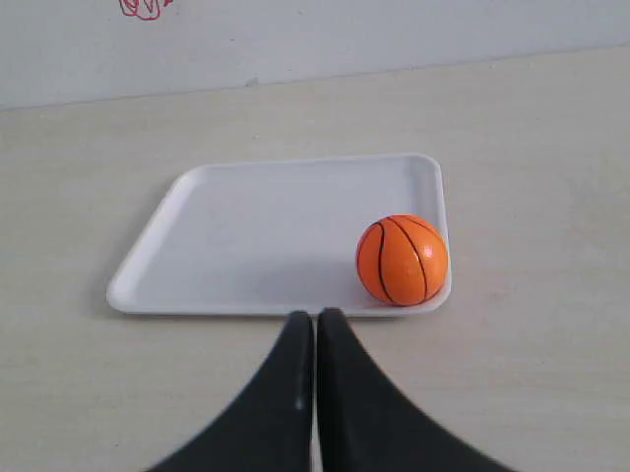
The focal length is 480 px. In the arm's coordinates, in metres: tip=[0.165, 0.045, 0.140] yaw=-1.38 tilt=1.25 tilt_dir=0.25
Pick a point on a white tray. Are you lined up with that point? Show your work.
White tray: at (256, 236)
Spot straight below the gripper: below the image
Gap right in the image ≈ -0.078 m
Gap up in the image ≈ 0.243 m
Image right, in the arm's axes = (cos(yaw), sin(yaw)) = (cos(-1.38), sin(-1.38)) = (0.190, -0.982)
Image up, in the arm's axes = (-sin(yaw), cos(yaw)) = (0.982, 0.190)
Move = gap right × image right + gap up × image up = -0.078 × (0.190, -0.982) + 0.243 × (0.982, 0.190) = (0.224, 0.123) m
Target = tip + move = (0.165, 0.045) + (0.224, 0.123) = (0.389, 0.168) m
Distance to move = √(0.224² + 0.123²) = 0.256 m
Lined up (within 0.02 m)? 0.256 ≥ 0.02, so no
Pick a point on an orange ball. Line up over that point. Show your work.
Orange ball: at (404, 260)
Spot straight below the gripper: below the image
Gap right in the image ≈ 0.037 m
Gap up in the image ≈ 0.142 m
Image right, in the arm's axes = (cos(yaw), sin(yaw)) = (cos(-1.38), sin(-1.38)) = (0.190, -0.982)
Image up, in the arm's axes = (-sin(yaw), cos(yaw)) = (0.982, 0.190)
Move = gap right × image right + gap up × image up = 0.037 × (0.190, -0.982) + 0.142 × (0.982, 0.190) = (0.146, -0.009) m
Target = tip + move = (0.165, 0.045) + (0.146, -0.009) = (0.311, 0.036) m
Distance to move = √(0.146² + (-0.009)²) = 0.146 m
Lined up before moving (within 0.02 m)? 0.146 ≥ 0.02, so no
